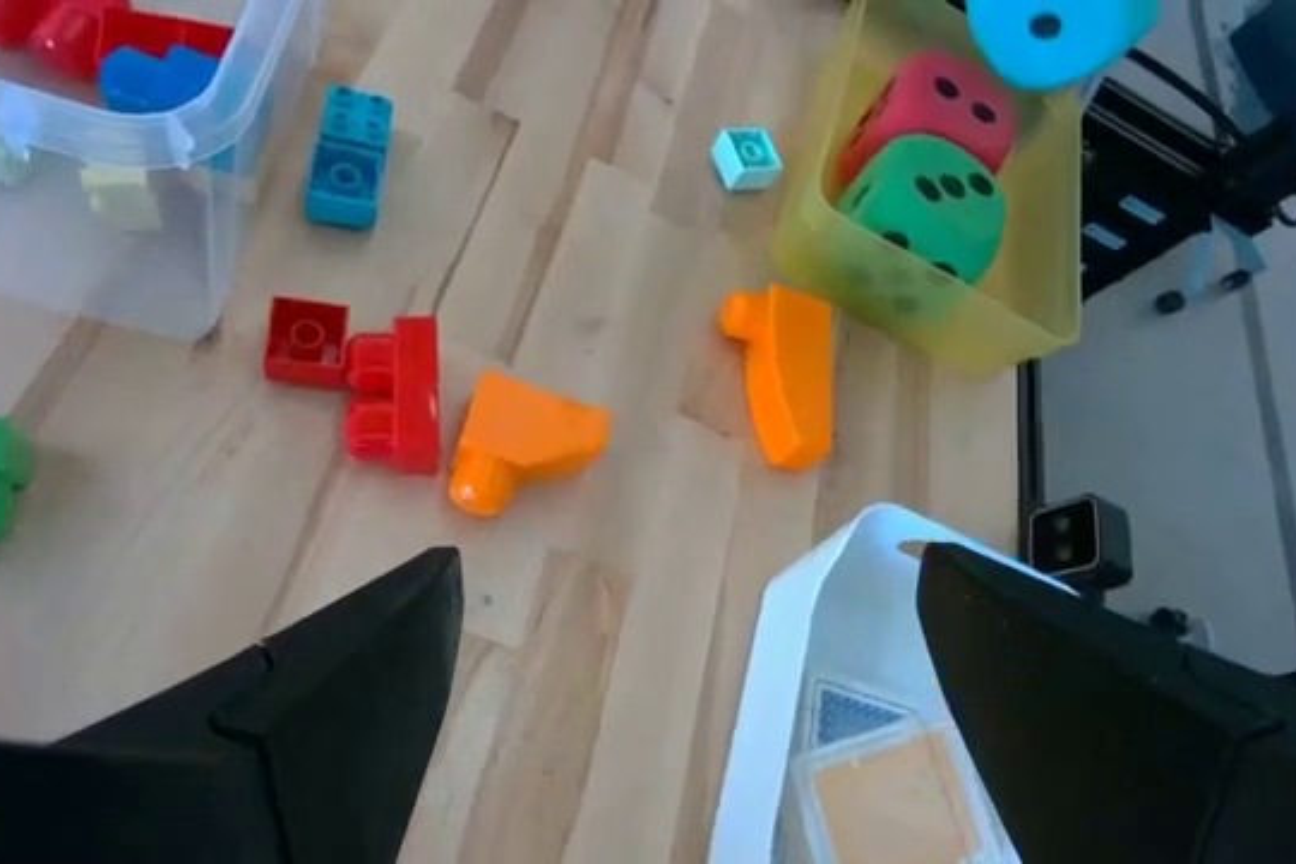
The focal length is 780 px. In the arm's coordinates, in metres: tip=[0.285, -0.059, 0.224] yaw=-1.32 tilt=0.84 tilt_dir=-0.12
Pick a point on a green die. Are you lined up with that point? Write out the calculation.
Green die: pixel (925, 200)
Where the gripper would land, going straight down: (437, 710)
Error right in the picture ~ 0.228 m
Error up in the picture ~ 0.266 m
Picture right, in the arm's axes = (cos(yaw), sin(yaw)) = (cos(-1.32), sin(-1.32)) = (0.248, -0.969)
Picture up, in the arm's axes = (-sin(yaw), cos(yaw)) = (0.969, 0.248)
Move = error right * picture right + error up * picture up = 0.228 * (0.248, -0.969) + 0.266 * (0.969, 0.248) = (0.314, -0.155) m
Target = tip + move = (0.285, -0.059) + (0.314, -0.155) = (0.599, -0.214) m
Length of the move = sqrt(0.314**2 + (-0.155)**2) = 0.350 m
Lined up (within 0.02 m)? 0.350 >= 0.02, so no
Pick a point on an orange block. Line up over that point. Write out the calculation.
Orange block: pixel (776, 320)
Where the gripper would land, going straight down: (437, 710)
Error right in the picture ~ 0.157 m
Error up in the picture ~ 0.200 m
Picture right, in the arm's axes = (cos(yaw), sin(yaw)) = (cos(-1.32), sin(-1.32)) = (0.248, -0.969)
Picture up, in the arm's axes = (-sin(yaw), cos(yaw)) = (0.969, 0.248)
Move = error right * picture right + error up * picture up = 0.157 * (0.248, -0.969) + 0.200 * (0.969, 0.248) = (0.233, -0.103) m
Target = tip + move = (0.285, -0.059) + (0.233, -0.103) = (0.518, -0.162) m
Length of the move = sqrt(0.233**2 + (-0.103)**2) = 0.255 m
Already lined up (within 0.02 m)? 0.255 >= 0.02, so no
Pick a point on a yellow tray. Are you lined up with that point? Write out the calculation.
Yellow tray: pixel (994, 322)
Where the gripper would land, going straight down: (437, 710)
Error right in the picture ~ 0.283 m
Error up in the picture ~ 0.211 m
Picture right, in the arm's axes = (cos(yaw), sin(yaw)) = (cos(-1.32), sin(-1.32)) = (0.248, -0.969)
Picture up, in the arm's axes = (-sin(yaw), cos(yaw)) = (0.969, 0.248)
Move = error right * picture right + error up * picture up = 0.283 * (0.248, -0.969) + 0.211 * (0.969, 0.248) = (0.275, -0.222) m
Target = tip + move = (0.285, -0.059) + (0.275, -0.222) = (0.560, -0.281) m
Length of the move = sqrt(0.275**2 + (-0.222)**2) = 0.353 m
Lined up (within 0.02 m)? 0.353 >= 0.02, so no
